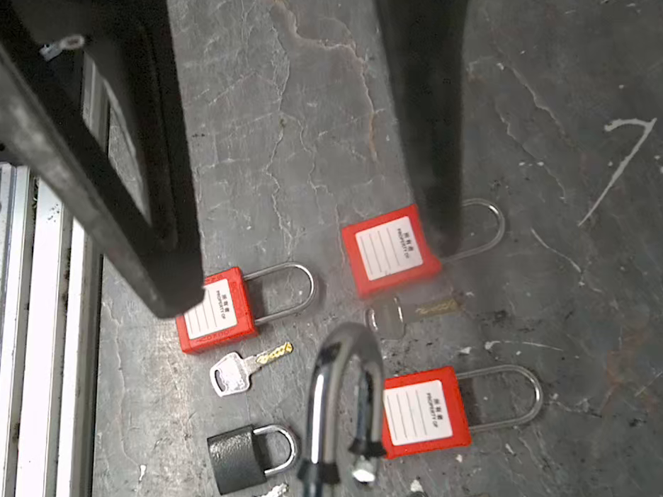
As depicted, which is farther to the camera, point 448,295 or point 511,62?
point 511,62

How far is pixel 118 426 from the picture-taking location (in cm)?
27.2

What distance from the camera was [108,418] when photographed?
274 mm

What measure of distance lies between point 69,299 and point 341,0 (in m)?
0.264

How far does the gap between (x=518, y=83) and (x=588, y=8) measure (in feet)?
0.186

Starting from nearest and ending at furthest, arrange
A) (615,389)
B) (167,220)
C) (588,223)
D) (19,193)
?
(167,220) < (615,389) < (588,223) < (19,193)

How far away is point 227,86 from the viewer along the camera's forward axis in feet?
1.098

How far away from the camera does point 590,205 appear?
30.2 centimetres

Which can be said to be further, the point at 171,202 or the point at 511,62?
the point at 511,62

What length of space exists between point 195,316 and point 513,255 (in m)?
0.184

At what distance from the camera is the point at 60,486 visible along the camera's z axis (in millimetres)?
263

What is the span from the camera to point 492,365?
0.279 metres

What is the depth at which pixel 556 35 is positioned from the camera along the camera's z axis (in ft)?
1.086

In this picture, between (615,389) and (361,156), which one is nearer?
(615,389)

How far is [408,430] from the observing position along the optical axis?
25.1cm

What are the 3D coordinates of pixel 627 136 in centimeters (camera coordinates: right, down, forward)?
(15.9, -5.5, 31.2)

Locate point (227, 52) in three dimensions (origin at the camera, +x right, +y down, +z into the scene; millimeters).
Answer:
(-75, -125, 342)

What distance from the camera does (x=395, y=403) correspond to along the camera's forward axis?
0.255 meters

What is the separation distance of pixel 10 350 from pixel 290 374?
192 millimetres

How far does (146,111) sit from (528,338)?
0.239 metres

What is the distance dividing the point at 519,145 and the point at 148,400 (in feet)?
0.867

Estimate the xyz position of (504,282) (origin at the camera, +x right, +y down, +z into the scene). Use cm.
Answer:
(9.4, 2.0, 29.2)

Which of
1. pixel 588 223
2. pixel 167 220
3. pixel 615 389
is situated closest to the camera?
pixel 167 220
